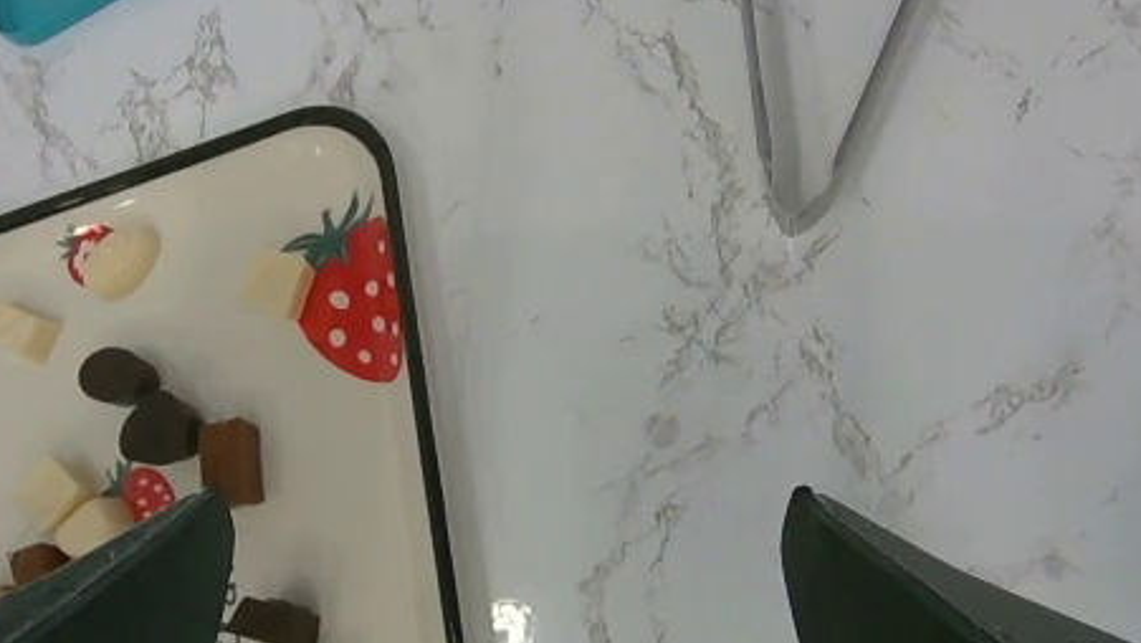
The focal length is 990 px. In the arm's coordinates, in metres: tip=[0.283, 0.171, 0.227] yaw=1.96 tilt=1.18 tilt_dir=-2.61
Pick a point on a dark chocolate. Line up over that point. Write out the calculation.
Dark chocolate: at (117, 378)
Going straight down, the gripper lands at: (705, 606)
Gap right in the picture ~ -0.237 m
Gap up in the picture ~ 0.099 m
Picture right, in the arm's axes = (cos(yaw), sin(yaw)) = (cos(1.96), sin(1.96)) = (-0.379, 0.925)
Picture up, in the arm's axes = (-sin(yaw), cos(yaw)) = (-0.925, -0.379)
Move = gap right * picture right + gap up * picture up = -0.237 * (-0.379, 0.925) + 0.099 * (-0.925, -0.379) = (-0.002, -0.257) m
New position = tip + move = (0.283, 0.171) + (-0.002, -0.257) = (0.281, -0.086) m
Length of the move = sqrt((-0.002)**2 + (-0.257)**2) = 0.257 m
Lined up before the move (within 0.02 m)? 0.257 >= 0.02, so no
